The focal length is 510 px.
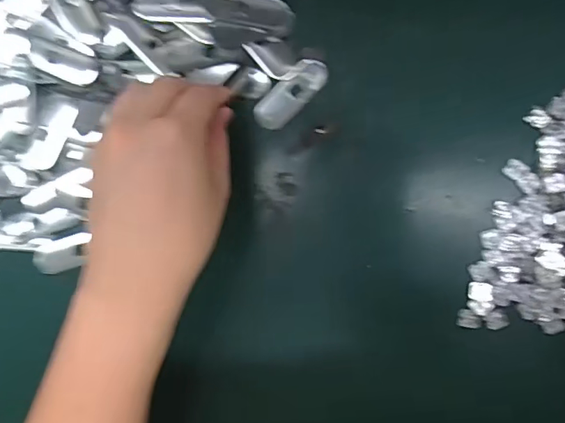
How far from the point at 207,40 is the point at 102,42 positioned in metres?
0.067

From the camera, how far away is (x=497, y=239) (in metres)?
0.294

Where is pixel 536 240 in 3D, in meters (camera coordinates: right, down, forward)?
(0.142, 0.016, 0.289)

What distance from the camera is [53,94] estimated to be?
313 millimetres

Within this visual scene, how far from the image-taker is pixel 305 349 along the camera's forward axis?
0.406 metres

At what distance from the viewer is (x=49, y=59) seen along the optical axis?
0.312m

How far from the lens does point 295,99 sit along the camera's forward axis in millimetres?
307

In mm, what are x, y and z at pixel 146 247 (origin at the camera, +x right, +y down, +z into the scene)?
(-61, 16, 225)

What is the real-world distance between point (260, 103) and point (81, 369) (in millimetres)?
177

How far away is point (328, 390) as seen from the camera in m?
0.407

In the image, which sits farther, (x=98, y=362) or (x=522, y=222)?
(x=522, y=222)

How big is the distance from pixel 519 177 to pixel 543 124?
3.2cm

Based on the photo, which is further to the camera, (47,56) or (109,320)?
(47,56)

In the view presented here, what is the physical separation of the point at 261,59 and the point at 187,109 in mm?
88

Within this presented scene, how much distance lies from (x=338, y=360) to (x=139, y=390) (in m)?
0.198

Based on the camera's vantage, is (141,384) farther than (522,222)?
No

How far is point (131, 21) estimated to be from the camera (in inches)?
12.16

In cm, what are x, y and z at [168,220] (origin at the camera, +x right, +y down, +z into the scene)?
(-5.1, 0.4, 22.6)

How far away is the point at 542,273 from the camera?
0.949 ft

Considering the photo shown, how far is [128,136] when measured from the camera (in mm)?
224

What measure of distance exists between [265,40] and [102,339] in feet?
0.634

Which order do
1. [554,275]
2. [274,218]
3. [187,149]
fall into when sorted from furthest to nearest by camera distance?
[274,218] → [554,275] → [187,149]

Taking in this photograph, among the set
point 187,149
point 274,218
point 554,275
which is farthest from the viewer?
point 274,218
